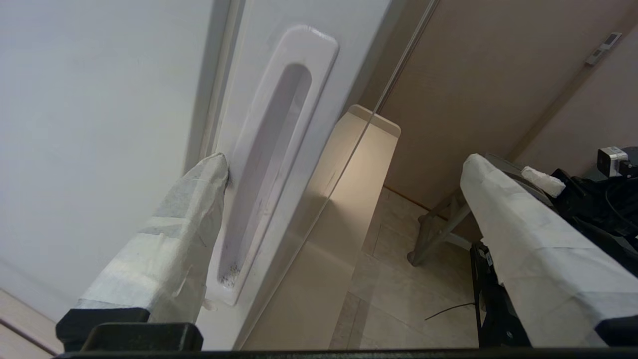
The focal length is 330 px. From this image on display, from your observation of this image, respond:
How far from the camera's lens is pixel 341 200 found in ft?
1.944

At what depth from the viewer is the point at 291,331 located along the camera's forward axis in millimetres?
363

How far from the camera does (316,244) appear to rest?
1.585 feet

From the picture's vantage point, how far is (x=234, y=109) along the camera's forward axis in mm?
132

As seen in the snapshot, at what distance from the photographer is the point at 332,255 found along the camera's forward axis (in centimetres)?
47.9

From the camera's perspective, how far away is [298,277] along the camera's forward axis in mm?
423

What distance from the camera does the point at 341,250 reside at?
0.493 meters

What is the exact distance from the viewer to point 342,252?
491 mm
